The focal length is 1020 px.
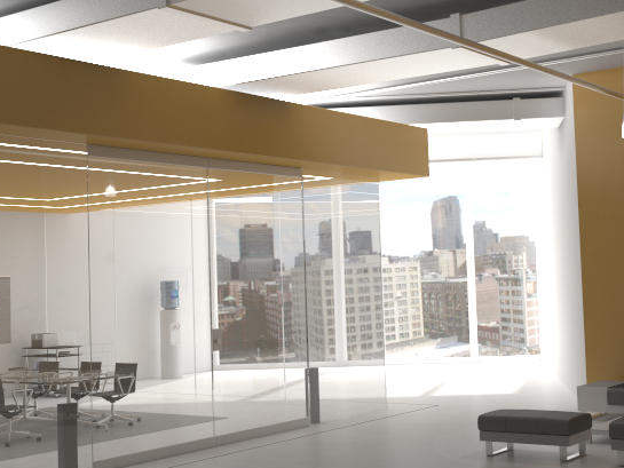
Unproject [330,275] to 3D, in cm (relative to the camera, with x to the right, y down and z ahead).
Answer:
(25, 54, 1345)

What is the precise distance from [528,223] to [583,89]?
8.27 metres

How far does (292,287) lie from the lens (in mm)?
12839

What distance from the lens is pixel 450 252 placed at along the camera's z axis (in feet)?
71.1

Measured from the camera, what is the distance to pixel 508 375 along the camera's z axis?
60.0 ft

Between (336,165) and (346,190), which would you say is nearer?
(336,165)

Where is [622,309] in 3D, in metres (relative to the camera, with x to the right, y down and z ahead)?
(4.05, 0.99, 13.02)

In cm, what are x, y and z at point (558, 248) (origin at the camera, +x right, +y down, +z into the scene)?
(406, 25, 1652)

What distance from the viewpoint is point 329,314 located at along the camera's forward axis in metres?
13.4

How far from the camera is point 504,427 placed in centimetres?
1000

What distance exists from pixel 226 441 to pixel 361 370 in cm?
273

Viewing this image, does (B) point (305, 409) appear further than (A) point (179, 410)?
Yes

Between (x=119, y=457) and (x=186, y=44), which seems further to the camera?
(x=186, y=44)

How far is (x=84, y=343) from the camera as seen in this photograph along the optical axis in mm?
10263

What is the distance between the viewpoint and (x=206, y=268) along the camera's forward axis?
1167 centimetres

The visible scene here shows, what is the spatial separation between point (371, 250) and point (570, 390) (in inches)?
159

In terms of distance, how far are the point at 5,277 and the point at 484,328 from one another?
13.6m

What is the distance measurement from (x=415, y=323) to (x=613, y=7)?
1365cm

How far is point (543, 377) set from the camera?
17810mm

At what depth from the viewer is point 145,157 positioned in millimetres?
11031

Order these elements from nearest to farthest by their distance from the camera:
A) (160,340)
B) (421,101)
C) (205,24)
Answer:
1. (205,24)
2. (160,340)
3. (421,101)

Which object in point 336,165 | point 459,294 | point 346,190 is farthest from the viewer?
point 459,294

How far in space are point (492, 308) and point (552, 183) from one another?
506cm
